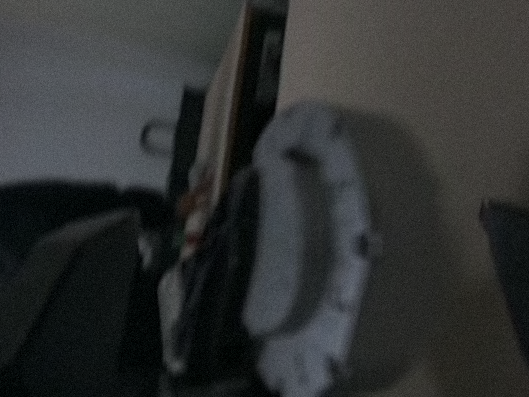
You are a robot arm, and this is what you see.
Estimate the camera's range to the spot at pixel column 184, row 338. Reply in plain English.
Somewhere near 185 millimetres.
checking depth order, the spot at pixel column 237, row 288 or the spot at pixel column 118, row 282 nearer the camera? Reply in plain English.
The nearer one is the spot at pixel column 118, row 282.
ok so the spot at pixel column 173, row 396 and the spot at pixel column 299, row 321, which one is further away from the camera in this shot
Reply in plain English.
The spot at pixel column 173, row 396, I'd say.
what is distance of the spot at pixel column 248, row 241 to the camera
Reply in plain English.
Depth: 156 millimetres.
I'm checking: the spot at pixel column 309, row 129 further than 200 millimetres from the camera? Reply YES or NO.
NO
